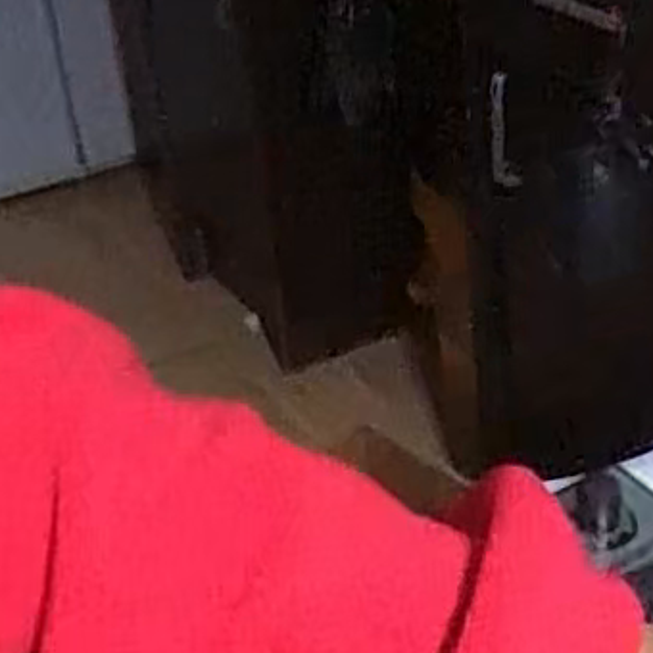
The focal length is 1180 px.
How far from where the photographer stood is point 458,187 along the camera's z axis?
3.999 ft

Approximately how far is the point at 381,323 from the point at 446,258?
5.65 inches

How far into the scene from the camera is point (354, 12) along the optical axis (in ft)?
3.795

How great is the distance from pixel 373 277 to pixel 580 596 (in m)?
1.067

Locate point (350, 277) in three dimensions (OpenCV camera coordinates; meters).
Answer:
(0.028, -0.056, 1.358)

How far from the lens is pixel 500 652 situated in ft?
0.851

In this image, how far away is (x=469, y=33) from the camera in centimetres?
106.6

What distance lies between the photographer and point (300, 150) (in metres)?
1.313

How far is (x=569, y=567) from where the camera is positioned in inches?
11.20

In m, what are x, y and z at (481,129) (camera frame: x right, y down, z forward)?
(0.154, -0.196, 1.163)

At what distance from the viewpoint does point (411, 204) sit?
126.0 cm

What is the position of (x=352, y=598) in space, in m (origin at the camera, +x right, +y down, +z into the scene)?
(0.007, 0.065, 0.289)

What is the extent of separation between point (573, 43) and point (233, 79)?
0.633 metres

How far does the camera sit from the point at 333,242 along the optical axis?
1.343m

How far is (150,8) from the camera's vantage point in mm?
1473
